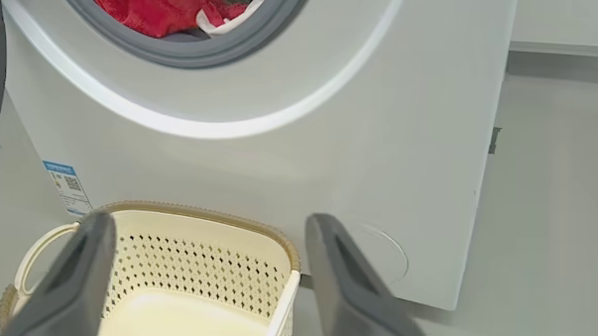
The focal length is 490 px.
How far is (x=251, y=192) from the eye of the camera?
0.565 meters

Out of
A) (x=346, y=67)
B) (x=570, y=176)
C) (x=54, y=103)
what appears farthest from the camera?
(x=570, y=176)

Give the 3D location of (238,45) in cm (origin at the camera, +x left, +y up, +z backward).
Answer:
(6.0, 11.8, -48.2)

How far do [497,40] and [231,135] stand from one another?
0.252 m

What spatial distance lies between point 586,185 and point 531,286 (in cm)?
22.6

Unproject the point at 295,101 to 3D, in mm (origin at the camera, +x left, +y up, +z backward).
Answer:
(7, 65, -497)

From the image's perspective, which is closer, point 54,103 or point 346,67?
point 346,67

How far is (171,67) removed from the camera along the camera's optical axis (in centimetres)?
52.2

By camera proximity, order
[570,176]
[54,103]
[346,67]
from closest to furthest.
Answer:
[346,67], [54,103], [570,176]

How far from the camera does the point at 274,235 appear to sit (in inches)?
20.26

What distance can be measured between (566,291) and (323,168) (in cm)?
32.7

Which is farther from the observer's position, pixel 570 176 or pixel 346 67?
pixel 570 176

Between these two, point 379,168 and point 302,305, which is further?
point 302,305

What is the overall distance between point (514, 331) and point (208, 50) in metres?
0.442

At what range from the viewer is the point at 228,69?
505 mm

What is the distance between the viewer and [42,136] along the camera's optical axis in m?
0.632

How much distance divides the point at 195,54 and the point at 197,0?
10.4cm

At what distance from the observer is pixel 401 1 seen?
0.406 m

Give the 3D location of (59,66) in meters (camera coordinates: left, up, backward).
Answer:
(0.282, 0.124, -0.552)

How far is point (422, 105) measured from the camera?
0.445 meters

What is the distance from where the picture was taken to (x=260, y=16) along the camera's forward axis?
0.458 m

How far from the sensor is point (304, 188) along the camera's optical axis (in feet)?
1.761

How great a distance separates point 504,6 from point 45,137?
1.799ft
